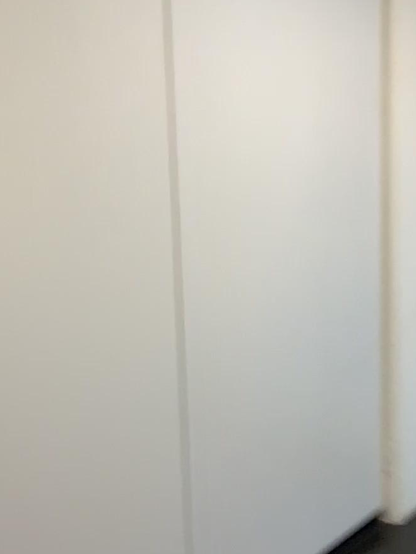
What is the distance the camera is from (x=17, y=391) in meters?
2.18

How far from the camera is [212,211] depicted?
2.69 meters

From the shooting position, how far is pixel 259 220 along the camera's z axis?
9.40ft

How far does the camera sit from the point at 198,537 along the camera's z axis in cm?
278

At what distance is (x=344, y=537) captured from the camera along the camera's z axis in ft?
11.0

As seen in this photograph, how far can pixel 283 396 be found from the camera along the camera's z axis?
119 inches

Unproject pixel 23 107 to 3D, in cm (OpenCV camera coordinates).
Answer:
(-39, -36, 211)

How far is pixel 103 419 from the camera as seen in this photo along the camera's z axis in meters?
2.42

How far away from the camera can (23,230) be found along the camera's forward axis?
7.04ft

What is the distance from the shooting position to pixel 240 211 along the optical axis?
2790 millimetres

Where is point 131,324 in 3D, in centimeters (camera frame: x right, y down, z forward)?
(-19, 12, 248)
